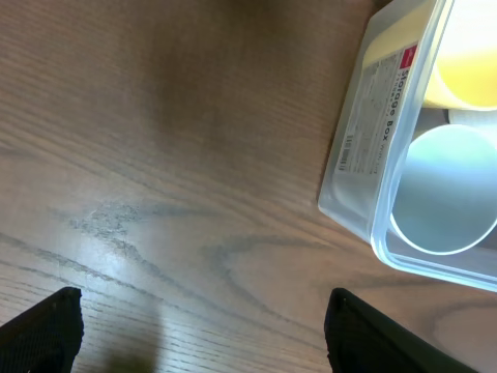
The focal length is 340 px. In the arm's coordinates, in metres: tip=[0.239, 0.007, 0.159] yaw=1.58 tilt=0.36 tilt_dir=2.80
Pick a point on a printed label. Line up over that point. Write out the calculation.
Printed label: pixel (375, 112)
Where the gripper would land: (170, 205)
Gap right in the picture ~ 0.124 m
Gap up in the picture ~ 0.067 m
Picture right, in the arm's axes = (cos(yaw), sin(yaw)) = (cos(1.58), sin(1.58)) = (-0.009, 1.000)
Picture up, in the arm's axes = (-sin(yaw), cos(yaw)) = (-1.000, -0.009)
Move = gap right * picture right + gap up * picture up = 0.124 * (-0.009, 1.000) + 0.067 * (-1.000, -0.009) = (-0.068, 0.123) m
Target = tip + move = (0.239, 0.007) + (-0.068, 0.123) = (0.171, 0.130) m
Distance to move = sqrt((-0.068)**2 + 0.123**2) = 0.141 m
Lined up to begin with (within 0.02 m)? 0.141 >= 0.02, so no
